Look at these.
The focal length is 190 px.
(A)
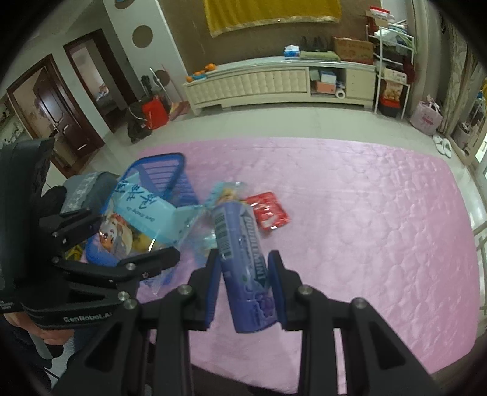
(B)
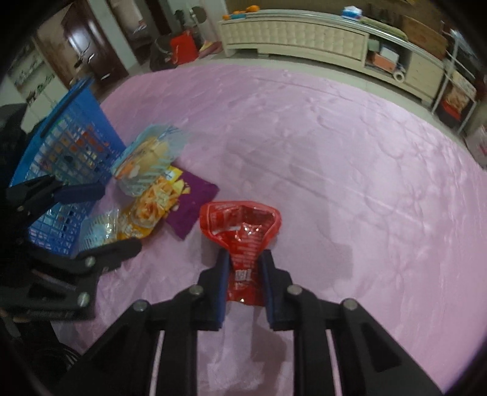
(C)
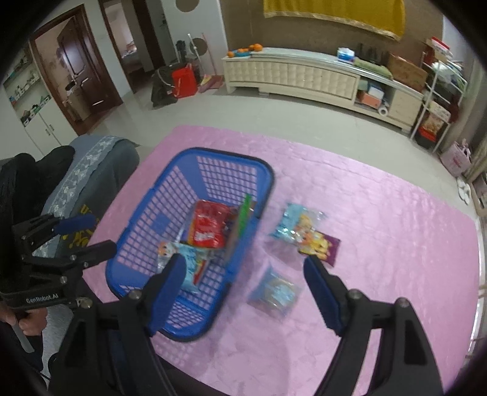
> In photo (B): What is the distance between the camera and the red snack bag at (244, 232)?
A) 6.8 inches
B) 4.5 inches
B
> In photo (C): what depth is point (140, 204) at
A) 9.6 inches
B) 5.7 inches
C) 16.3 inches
A
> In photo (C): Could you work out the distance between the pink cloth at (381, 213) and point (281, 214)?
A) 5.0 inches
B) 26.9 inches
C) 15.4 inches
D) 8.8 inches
D
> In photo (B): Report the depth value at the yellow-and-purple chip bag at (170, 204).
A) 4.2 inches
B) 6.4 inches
B
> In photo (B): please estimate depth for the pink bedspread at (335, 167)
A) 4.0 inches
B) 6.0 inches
B
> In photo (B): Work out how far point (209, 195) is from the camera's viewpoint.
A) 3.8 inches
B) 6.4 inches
B
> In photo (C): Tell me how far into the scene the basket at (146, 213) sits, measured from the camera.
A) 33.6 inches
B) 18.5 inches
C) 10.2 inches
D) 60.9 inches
C
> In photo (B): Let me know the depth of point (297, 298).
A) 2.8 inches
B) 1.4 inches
A
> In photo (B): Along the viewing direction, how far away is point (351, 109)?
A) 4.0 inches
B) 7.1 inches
B
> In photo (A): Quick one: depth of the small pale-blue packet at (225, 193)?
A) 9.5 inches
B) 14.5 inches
B
